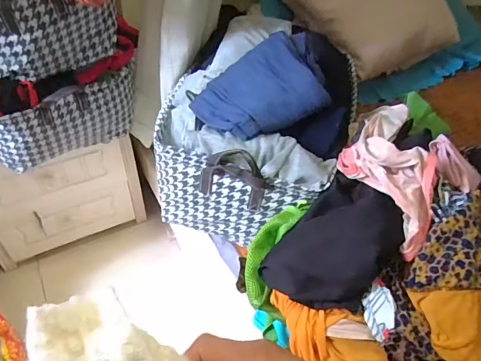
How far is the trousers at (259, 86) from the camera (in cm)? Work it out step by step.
Endpoints: (194, 115), (312, 53)
True size ~ 21.1 cm
Size in the image = sqrt((312 - 194)**2 + (115 - 53)**2) = 133 px
Focal length ~ 400 px
Distance = focal length * true size / size in the image = 400 * 21.1 / 133 = 63.5 cm
